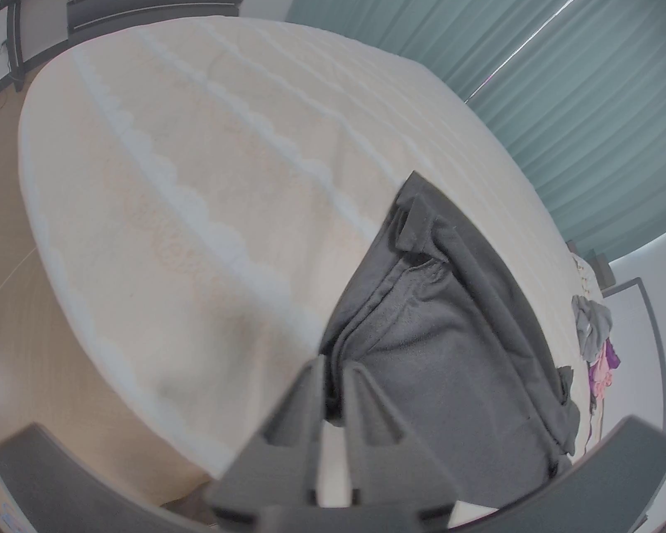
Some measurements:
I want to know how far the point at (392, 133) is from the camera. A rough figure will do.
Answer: around 22 centimetres
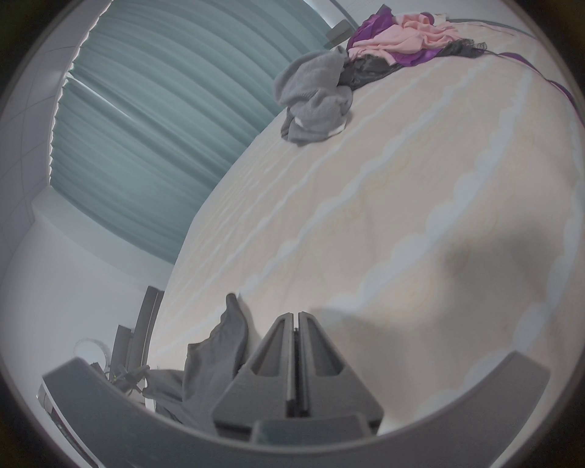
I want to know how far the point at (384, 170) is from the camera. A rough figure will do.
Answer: around 12 centimetres
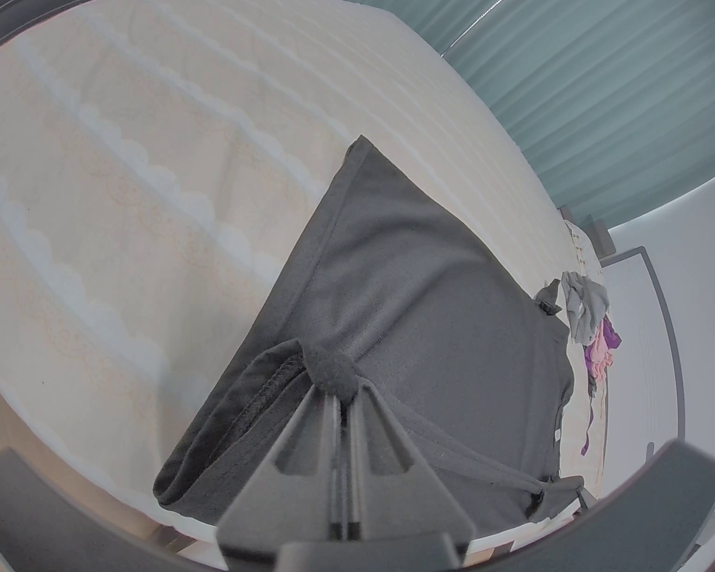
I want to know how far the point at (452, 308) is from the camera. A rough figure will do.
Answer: around 23 centimetres
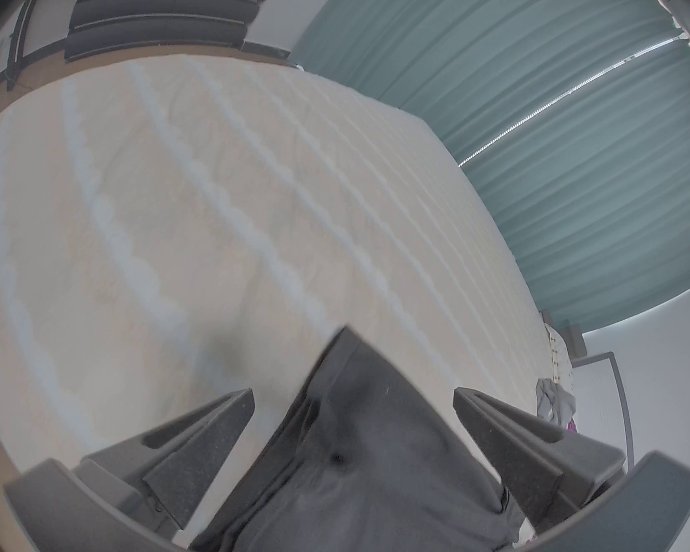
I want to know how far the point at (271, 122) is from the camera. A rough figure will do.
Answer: around 22 centimetres
